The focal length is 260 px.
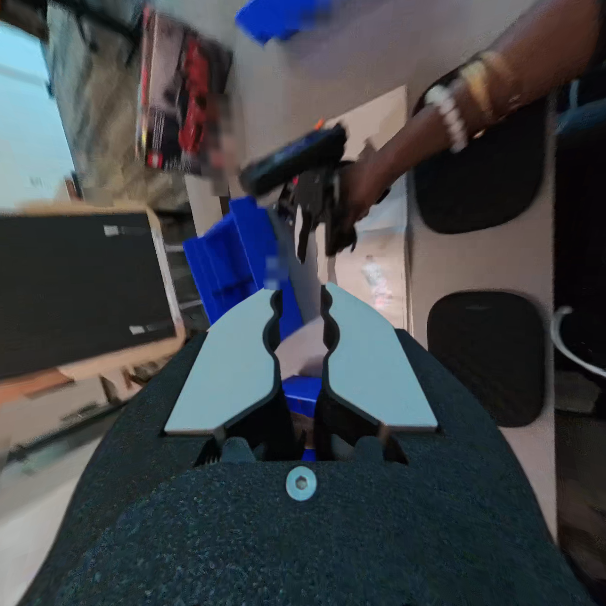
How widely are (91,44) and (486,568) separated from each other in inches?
154.39

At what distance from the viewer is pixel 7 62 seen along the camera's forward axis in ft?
10.570

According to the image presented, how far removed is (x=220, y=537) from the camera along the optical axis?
43 millimetres

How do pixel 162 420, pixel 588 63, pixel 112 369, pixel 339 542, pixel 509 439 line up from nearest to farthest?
pixel 339 542
pixel 162 420
pixel 588 63
pixel 509 439
pixel 112 369

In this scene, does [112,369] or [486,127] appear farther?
[112,369]

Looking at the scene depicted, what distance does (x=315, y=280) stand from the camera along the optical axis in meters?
0.517

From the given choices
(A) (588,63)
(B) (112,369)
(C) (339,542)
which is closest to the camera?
(C) (339,542)

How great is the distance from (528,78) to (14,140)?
5.231 m

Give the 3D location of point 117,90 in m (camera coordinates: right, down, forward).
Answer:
(-1.690, -1.933, 2.352)

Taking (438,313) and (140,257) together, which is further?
(140,257)

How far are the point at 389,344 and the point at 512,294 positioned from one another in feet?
1.059

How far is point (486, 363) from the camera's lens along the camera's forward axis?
13.43 inches

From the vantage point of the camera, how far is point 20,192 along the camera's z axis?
3.293m

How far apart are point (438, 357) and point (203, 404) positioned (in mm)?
388

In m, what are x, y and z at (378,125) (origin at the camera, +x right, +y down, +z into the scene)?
(0.110, -0.260, 0.379)

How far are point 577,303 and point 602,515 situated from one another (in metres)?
0.411

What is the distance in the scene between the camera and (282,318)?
0.511 meters

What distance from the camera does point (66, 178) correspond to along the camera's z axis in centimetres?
136.6

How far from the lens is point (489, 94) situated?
9.46 inches

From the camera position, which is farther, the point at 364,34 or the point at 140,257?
the point at 140,257

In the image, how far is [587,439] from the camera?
0.333 meters

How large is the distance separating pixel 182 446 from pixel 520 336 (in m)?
0.385

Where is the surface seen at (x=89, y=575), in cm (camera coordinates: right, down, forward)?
(-3.3, 4.2, 3.9)
